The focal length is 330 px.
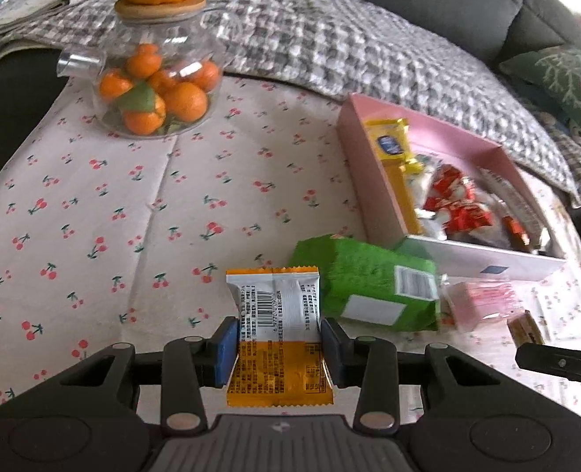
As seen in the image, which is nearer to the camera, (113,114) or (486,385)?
(486,385)

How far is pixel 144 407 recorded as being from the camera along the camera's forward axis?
151 millimetres

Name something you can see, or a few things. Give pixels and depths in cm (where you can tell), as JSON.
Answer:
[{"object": "grey checked blanket", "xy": [348, 51], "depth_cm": 36.7}, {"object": "green cushion", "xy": [573, 81]}, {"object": "cherry-print tablecloth", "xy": [105, 223], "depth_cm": 21.5}]

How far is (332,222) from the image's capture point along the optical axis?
26.8cm

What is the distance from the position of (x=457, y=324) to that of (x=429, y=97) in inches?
12.26

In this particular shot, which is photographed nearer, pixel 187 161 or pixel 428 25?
pixel 187 161

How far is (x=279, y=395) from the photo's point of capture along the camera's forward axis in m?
0.125

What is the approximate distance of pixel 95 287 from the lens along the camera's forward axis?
0.607 feet

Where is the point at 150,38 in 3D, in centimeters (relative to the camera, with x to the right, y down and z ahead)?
(-11.6, -16.8, 22.1)

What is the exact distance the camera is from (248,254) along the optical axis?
0.231 meters

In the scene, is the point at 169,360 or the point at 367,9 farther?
the point at 367,9

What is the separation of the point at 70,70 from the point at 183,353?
0.250 metres

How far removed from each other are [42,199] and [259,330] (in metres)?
0.214

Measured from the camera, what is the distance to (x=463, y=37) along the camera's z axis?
692 mm

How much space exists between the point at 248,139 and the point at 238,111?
0.047 metres

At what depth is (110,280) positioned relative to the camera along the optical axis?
0.628 feet

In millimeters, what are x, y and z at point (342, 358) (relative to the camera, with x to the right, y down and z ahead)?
(17, 40, 102)

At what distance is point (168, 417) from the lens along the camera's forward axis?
5.9 cm
